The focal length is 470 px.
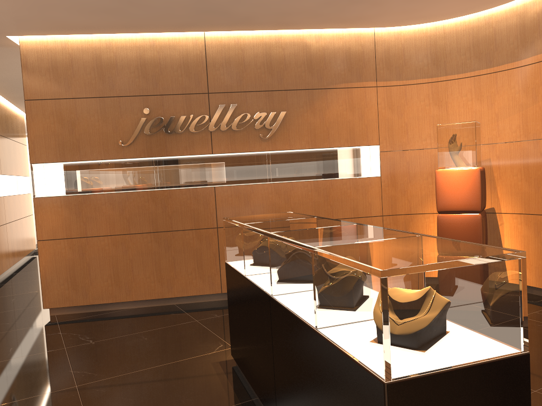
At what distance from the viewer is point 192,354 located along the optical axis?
4.18 meters

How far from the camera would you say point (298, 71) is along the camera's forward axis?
5877mm

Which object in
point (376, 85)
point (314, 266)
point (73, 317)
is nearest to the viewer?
point (314, 266)

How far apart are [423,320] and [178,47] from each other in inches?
196

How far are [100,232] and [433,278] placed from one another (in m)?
4.86

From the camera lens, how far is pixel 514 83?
17.5ft

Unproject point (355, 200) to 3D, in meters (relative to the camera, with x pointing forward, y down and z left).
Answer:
(6.05, -0.04, -1.10)

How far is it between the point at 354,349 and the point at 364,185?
447 centimetres

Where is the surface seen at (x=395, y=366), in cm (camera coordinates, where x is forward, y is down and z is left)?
(155, 54, -41)

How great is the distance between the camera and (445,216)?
520 cm

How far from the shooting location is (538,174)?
519 centimetres

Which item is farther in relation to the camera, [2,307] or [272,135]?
[2,307]

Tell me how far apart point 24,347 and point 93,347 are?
74cm

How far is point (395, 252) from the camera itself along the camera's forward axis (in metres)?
1.82

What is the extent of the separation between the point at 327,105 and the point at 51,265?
3.91 meters

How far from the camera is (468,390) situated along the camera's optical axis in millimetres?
1640

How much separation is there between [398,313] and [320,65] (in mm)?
4840

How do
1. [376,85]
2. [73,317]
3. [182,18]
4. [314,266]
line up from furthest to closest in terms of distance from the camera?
[376,85] → [73,317] → [182,18] → [314,266]

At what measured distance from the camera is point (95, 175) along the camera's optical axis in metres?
5.65

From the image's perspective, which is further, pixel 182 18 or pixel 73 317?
pixel 73 317

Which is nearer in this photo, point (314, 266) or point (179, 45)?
point (314, 266)

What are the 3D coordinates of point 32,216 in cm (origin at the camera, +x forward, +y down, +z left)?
(1125, 32, 573)

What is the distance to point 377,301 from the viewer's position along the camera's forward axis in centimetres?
156
